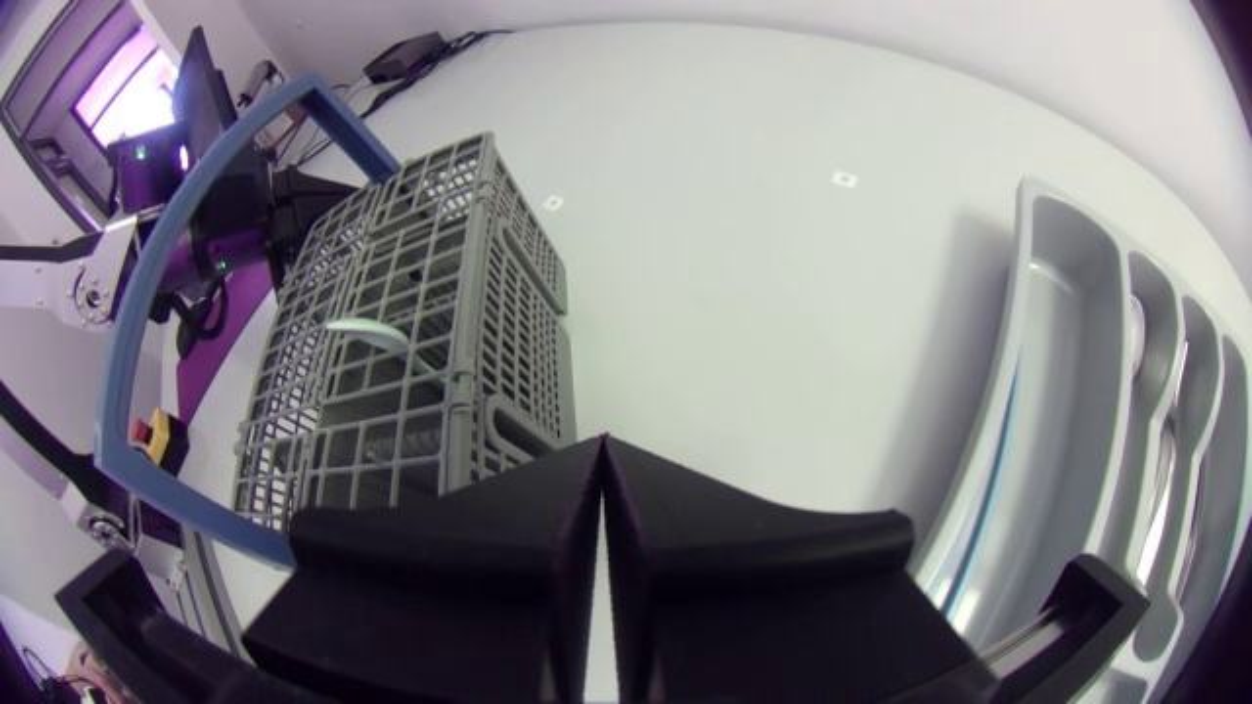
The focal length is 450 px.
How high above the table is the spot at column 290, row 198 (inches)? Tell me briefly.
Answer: It's 5.5 in up.
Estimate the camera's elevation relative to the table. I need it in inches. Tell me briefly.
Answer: It's 8.8 in up.
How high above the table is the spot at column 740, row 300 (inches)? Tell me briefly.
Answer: Its height is 0.0 in.
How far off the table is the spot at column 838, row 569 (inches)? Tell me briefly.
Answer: It's 6.9 in up.
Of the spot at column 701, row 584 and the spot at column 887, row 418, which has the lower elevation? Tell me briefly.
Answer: The spot at column 887, row 418 is lower.
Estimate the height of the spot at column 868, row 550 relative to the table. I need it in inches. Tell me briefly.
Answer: Its height is 6.9 in.
